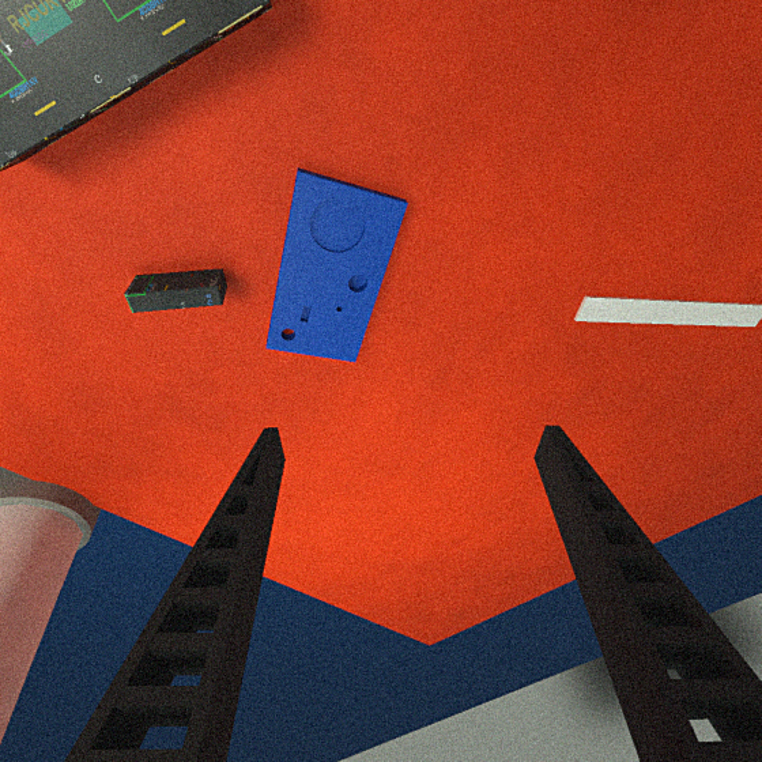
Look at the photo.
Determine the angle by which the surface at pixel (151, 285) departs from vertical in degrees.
1
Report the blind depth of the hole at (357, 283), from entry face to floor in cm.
0.7
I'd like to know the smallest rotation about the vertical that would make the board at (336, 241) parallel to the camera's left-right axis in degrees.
72
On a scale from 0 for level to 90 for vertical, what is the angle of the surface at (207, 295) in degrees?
1
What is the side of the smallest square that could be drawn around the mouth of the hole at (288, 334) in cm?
1.0
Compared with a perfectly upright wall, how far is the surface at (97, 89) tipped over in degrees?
90
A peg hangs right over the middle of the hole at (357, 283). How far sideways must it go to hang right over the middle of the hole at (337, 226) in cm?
4.0
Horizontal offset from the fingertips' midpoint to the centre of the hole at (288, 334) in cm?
7.8
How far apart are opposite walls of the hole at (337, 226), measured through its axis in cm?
3.3
